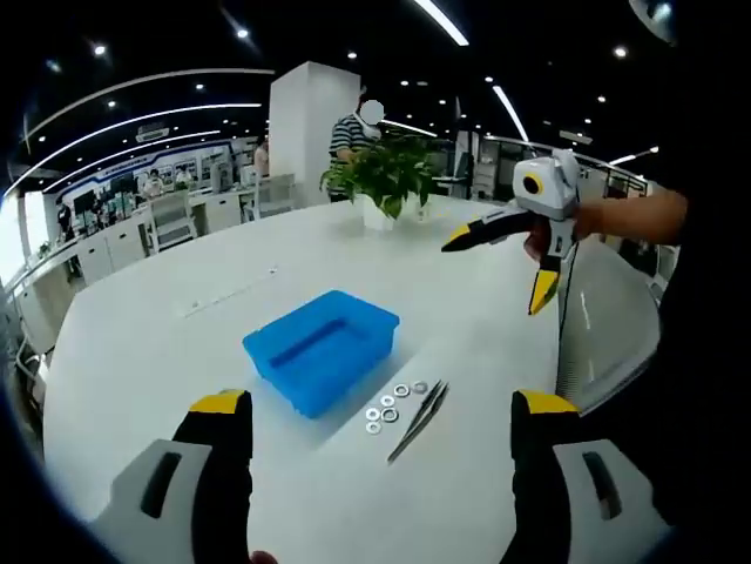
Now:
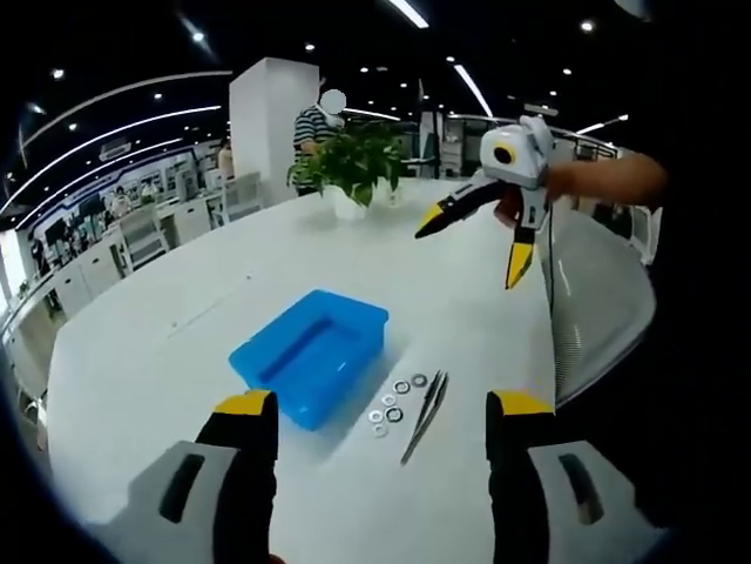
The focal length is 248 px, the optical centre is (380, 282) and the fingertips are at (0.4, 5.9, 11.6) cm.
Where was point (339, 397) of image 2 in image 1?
[341, 392]
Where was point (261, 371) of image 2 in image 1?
[273, 357]
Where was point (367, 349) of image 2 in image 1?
[375, 350]
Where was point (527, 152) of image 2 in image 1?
[554, 183]
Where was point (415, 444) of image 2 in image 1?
[406, 445]
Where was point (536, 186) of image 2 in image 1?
[563, 217]
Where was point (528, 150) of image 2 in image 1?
[555, 182]
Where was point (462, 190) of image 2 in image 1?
[493, 216]
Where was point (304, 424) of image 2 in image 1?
[304, 412]
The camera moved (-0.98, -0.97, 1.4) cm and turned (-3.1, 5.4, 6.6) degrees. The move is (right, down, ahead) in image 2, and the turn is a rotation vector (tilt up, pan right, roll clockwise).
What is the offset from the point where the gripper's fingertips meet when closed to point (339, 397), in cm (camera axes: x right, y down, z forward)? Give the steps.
Match in image 1: (341, 392)
Lens distortion: too large to triangulate
Depth: about 24.3 cm
Right of the camera: about -4.4 cm
Down from the camera: about 12.4 cm
From the fingertips = (right, down, depth) - fingertips = (-4.4, 12.4, 24.3) - (0.4, 5.9, 11.6) = (-4.8, 6.5, 12.7) cm
Would the fingertips close on that exact spot? no
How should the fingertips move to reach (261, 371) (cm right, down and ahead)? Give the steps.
Match in image 1: (273, 357)
Lens distortion: too large to triangulate
Depth: about 27.0 cm
Right of the camera: about -14.9 cm
Down from the camera: about 11.2 cm
From the fingertips = (right, down, depth) - fingertips = (-14.9, 11.2, 27.0) - (0.4, 5.9, 11.6) = (-15.3, 5.3, 15.4) cm
Would the fingertips close on that exact spot? no
